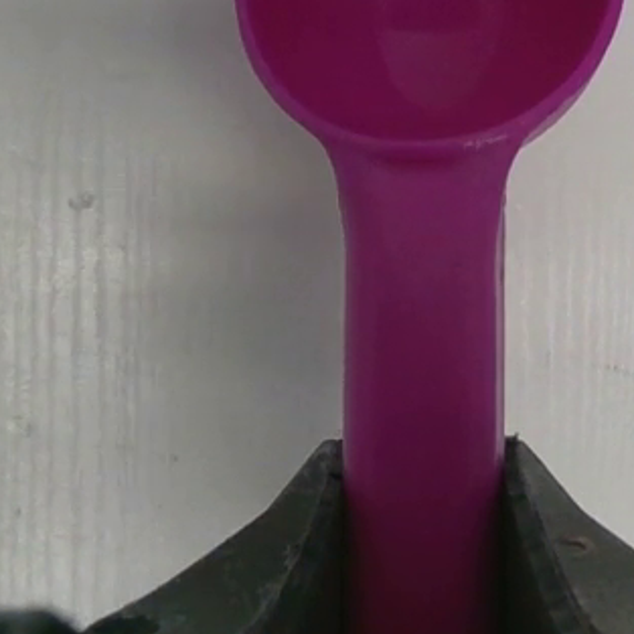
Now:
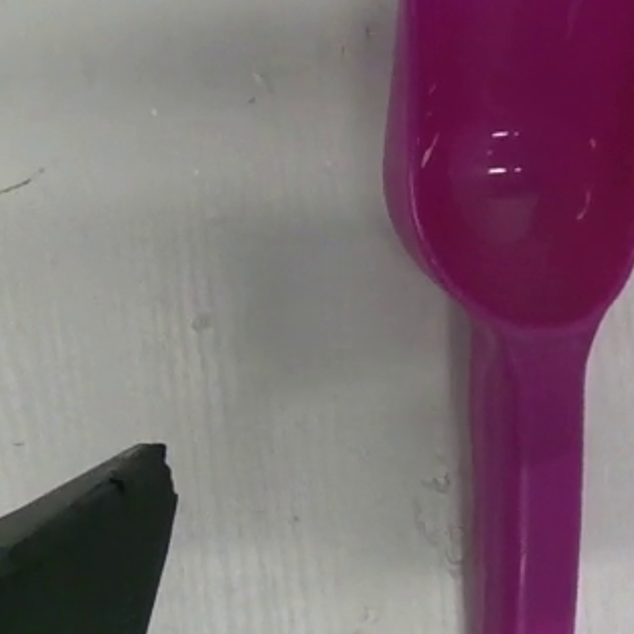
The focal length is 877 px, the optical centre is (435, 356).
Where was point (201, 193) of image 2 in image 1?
[101, 36]
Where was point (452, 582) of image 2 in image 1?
hidden
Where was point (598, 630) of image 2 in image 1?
hidden
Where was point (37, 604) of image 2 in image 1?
on the gripper
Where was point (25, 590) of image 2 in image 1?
on the gripper
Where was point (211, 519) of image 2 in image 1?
[64, 450]
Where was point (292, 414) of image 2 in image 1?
[184, 329]
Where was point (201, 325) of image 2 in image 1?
[80, 203]
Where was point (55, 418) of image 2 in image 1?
out of view
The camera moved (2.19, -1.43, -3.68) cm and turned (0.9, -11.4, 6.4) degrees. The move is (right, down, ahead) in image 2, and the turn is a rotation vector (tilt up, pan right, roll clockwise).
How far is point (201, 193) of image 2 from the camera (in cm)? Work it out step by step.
Match in image 1: (101, 36)
Lens distortion: small
Without the rotation = (101, 36) rotated by (-0.9, 11.4, -6.4) degrees = (260, 96)
Disparity in y = 96 − 193 = -97 px
Pixels from centre = 96 − 356 = -260 px
Depth = (focal length × move down − pixels from centre × move ahead) ÷ disparity = (877 × (-1.43) − (-260) × (-3.68)) ÷ (-97) = (-1254.11 − 956.8) ÷ (-97) = -2210.91 ÷ (-97) = 22.8 cm
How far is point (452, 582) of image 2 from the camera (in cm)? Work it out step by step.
Match in image 1: hidden, so can't triangulate
Depth ≈ 24.2 cm
